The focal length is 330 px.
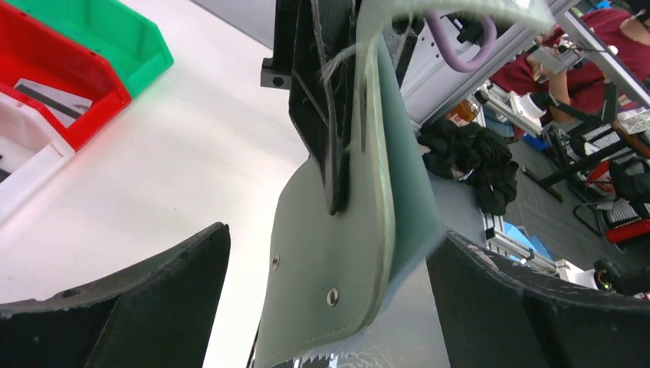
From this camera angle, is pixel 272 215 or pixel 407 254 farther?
pixel 272 215

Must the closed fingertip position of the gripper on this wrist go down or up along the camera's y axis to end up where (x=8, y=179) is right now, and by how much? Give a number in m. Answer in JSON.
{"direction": "up", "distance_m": 0.024}

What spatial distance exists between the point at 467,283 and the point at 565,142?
4897mm

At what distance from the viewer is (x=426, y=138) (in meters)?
0.89

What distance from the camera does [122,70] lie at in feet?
1.81

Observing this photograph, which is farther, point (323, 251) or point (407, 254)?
point (323, 251)

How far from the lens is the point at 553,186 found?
3489mm

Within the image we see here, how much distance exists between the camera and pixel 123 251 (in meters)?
0.42

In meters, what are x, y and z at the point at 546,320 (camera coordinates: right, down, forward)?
(0.043, 0.027, 0.065)

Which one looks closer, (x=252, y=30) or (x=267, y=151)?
(x=267, y=151)

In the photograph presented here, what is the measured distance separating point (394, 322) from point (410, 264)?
0.54 meters

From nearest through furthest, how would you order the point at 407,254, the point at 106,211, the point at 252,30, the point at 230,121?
the point at 407,254, the point at 106,211, the point at 230,121, the point at 252,30

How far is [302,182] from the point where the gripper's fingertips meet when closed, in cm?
4.2

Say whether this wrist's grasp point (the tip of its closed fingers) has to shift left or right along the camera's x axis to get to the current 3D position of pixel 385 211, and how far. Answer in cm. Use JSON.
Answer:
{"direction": "right", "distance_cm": 1.7}

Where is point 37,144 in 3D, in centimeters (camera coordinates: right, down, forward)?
(-36.7, -5.1, 41.1)

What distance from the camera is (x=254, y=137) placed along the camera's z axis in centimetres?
62.4

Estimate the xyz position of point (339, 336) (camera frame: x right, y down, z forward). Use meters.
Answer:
(0.003, 0.050, 0.109)

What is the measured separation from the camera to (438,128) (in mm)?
886

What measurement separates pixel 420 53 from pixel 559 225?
3.08 m

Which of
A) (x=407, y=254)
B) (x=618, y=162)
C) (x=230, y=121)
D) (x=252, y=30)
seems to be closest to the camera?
(x=407, y=254)

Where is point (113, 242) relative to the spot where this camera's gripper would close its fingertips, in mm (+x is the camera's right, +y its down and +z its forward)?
(-275, 55, 271)

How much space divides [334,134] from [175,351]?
9.0 cm

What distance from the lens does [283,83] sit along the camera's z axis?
187mm

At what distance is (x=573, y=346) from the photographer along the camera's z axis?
58 mm

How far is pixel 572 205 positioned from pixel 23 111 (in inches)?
169.35

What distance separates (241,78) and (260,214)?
31.1cm

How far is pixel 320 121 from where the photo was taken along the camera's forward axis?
0.17m
